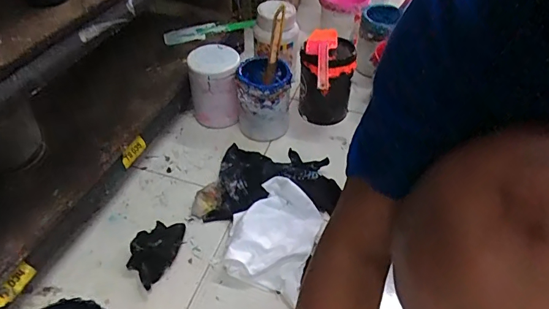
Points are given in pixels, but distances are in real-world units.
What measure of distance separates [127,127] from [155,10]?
0.681 ft

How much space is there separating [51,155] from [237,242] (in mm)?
319

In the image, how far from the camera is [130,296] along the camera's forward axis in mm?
623

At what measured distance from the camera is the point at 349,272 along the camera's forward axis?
404 mm

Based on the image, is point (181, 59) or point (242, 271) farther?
point (181, 59)

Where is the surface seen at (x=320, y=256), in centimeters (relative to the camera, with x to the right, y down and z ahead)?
(4.6, 10.3, 42.3)

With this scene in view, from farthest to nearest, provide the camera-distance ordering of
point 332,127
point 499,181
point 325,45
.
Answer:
point 332,127 → point 325,45 → point 499,181

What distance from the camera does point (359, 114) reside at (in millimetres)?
933

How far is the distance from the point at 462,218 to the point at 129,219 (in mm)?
608

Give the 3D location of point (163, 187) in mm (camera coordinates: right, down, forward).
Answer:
(-202, 61, 758)

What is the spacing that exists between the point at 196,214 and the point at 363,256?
37.7 centimetres

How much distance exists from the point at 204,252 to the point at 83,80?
325mm

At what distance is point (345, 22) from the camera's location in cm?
104.5

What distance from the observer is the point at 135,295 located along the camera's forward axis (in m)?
0.63

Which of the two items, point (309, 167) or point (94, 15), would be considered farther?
point (309, 167)

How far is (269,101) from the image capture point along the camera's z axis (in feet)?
2.53

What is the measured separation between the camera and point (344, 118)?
914 millimetres

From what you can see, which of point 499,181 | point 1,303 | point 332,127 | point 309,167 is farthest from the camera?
point 332,127

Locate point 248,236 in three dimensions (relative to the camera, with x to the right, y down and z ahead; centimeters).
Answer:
(-4.0, 12.6, 64.2)

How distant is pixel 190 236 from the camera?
0.68m

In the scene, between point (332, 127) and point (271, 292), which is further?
point (332, 127)

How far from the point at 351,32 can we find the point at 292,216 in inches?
22.91

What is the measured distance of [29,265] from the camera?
56.8 centimetres
